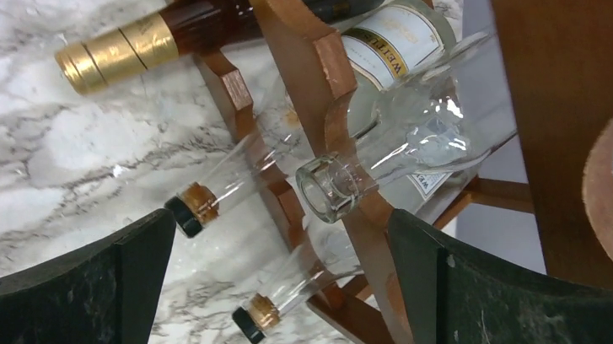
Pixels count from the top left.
the on-screen vertical direction for getting the wine bottle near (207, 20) to the black cap near (244, 322) is down
To align with the gripper, the black cap near (244, 322) must be shifted in the image frame to the right.
If the wine rack near (594, 244) were picked up and set down at the wine bottle, it would have traveled across the image to the left.
The black cap near (244, 322) is the target; the vertical direction the wine rack near (594, 244) needs to travel in the image is down.
In terms of distance from the viewer, the wine bottle is, compared with the wine rack near (594, 244), farther.
Pushing the wine rack near (594, 244) to the black cap near (244, 322) moves it, in depth from the camera, farther
